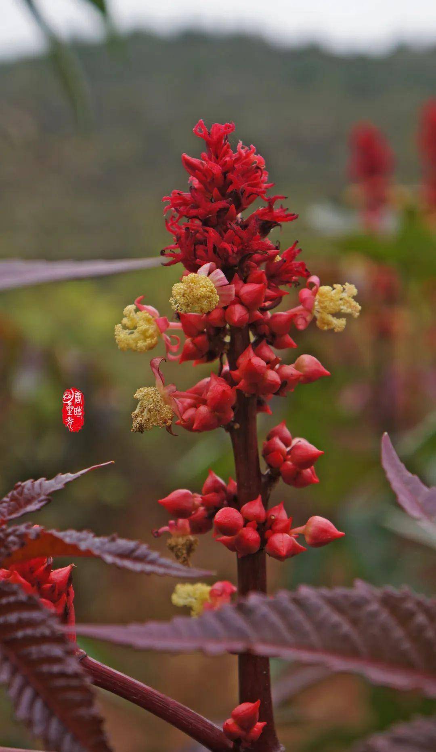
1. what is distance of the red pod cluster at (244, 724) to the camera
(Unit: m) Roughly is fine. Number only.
0.29
